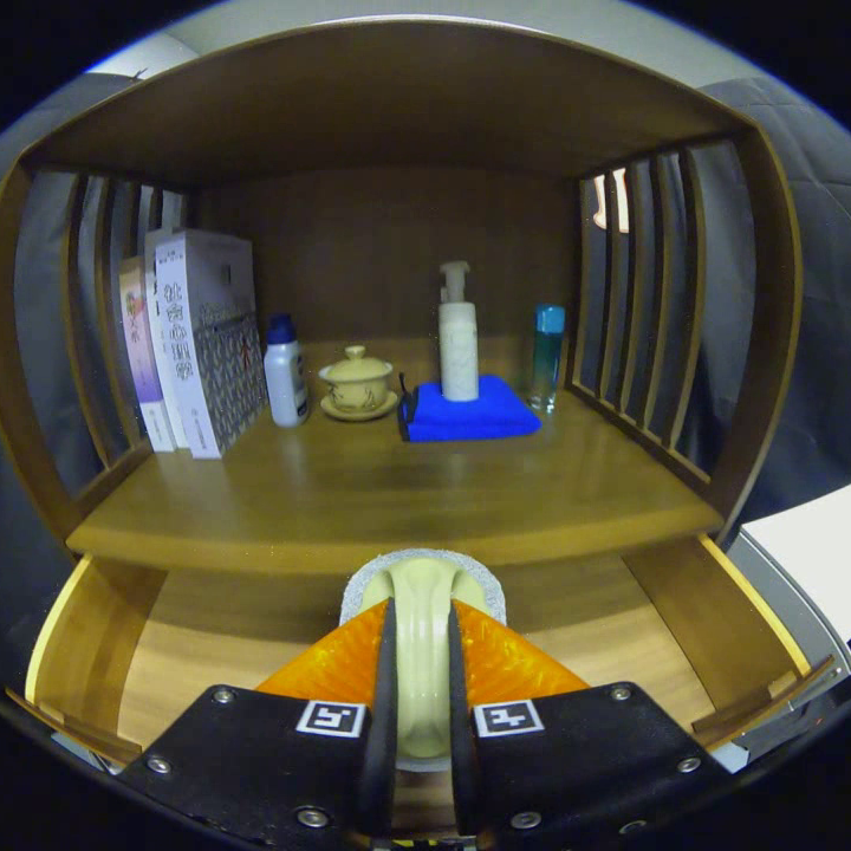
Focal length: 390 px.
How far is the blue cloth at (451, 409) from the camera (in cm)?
43.7
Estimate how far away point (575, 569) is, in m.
0.357
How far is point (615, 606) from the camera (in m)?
0.302
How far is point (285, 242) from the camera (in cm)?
42.7
